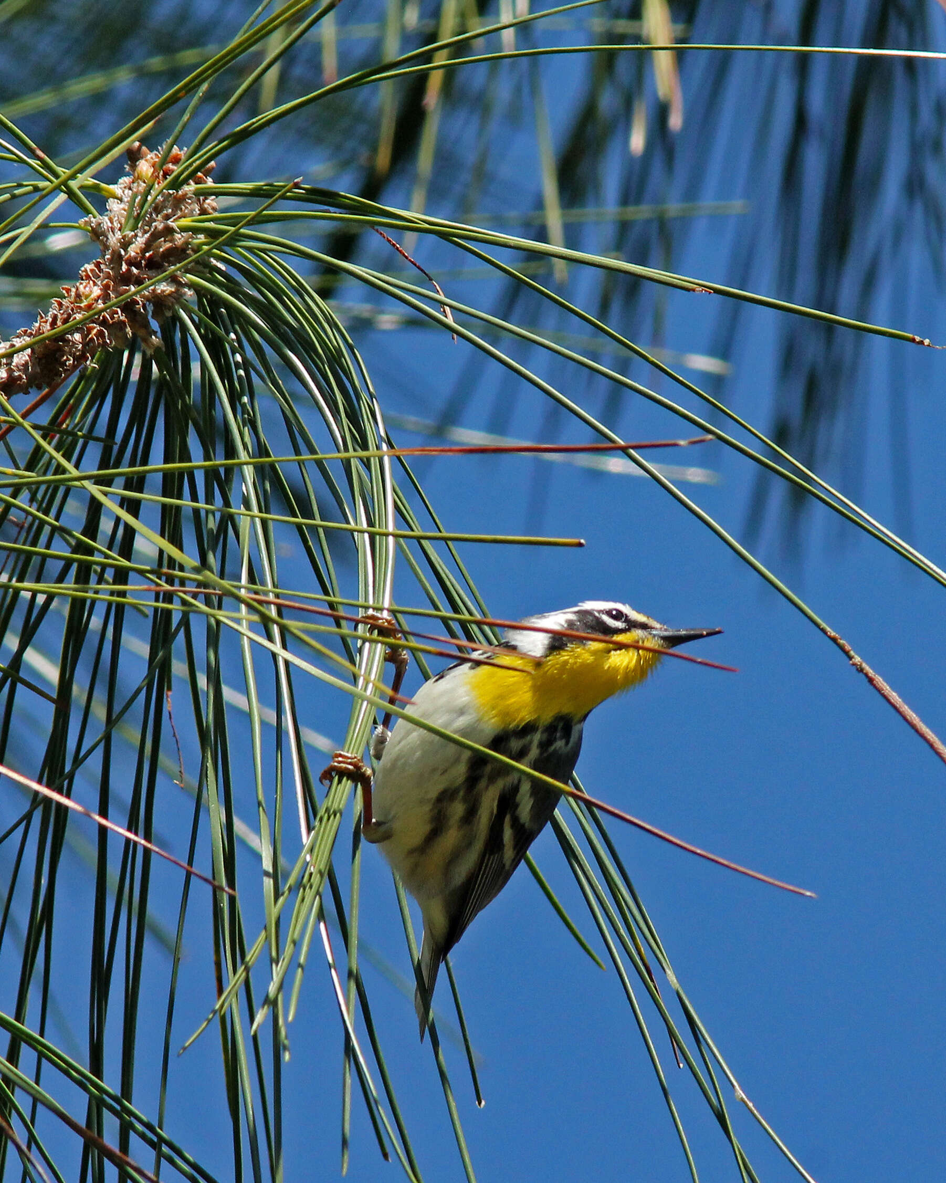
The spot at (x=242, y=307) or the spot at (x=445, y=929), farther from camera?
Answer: The spot at (x=445, y=929)
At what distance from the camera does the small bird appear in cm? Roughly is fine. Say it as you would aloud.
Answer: Forty-three centimetres
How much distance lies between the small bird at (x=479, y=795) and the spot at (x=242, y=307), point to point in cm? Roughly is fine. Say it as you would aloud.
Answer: Fifteen centimetres
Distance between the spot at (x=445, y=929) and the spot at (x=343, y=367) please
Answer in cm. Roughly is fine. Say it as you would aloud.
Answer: Eighteen centimetres
